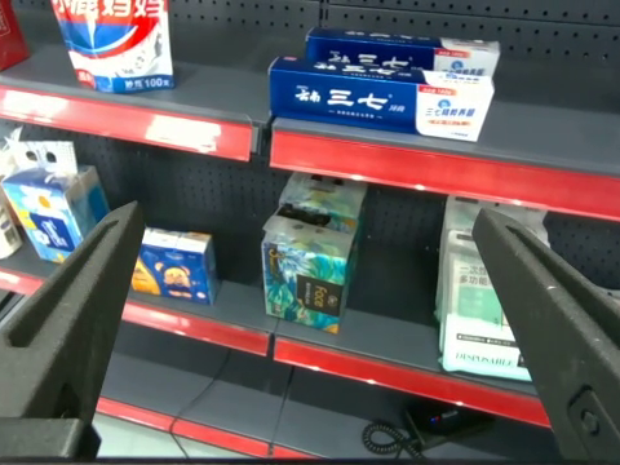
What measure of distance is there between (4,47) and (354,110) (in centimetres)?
47.8

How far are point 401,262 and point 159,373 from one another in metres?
0.659

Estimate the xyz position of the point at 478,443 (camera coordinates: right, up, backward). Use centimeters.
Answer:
(38.5, -48.6, -98.6)

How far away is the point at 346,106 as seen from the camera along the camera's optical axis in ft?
1.527

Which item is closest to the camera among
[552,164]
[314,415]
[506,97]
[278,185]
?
[552,164]

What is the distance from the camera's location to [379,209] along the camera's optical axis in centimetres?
89.8

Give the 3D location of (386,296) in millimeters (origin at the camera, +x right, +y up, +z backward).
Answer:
(147, -125, -824)

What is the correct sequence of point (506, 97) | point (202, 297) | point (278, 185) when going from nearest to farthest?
point (506, 97) → point (202, 297) → point (278, 185)

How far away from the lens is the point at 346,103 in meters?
0.463

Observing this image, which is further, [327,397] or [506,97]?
[327,397]

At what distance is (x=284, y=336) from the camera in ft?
2.404

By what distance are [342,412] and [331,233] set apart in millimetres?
571

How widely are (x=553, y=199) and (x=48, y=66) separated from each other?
2.098 ft

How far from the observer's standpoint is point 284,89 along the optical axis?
46.7 centimetres

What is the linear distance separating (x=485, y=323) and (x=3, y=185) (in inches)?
33.71

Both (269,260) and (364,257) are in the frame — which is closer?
(269,260)

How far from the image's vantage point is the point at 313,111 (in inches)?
18.76

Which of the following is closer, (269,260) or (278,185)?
(269,260)

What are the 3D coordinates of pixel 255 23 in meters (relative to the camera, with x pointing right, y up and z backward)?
(-0.090, 0.338, -0.686)

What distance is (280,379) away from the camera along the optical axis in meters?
1.061

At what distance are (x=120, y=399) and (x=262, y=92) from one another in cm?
82.6

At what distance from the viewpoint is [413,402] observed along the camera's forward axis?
1025mm

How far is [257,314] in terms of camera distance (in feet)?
2.498
